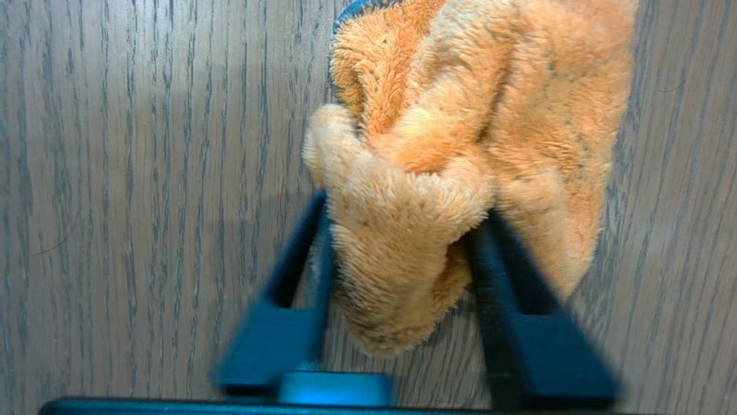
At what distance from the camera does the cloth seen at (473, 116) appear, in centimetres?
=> 9.8 cm
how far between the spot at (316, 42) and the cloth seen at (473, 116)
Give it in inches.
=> 2.7 in
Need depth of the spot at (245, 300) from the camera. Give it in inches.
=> 5.9 in
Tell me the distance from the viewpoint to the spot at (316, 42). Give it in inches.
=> 5.3 in
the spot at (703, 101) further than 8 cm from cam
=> yes
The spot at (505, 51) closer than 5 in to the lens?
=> yes
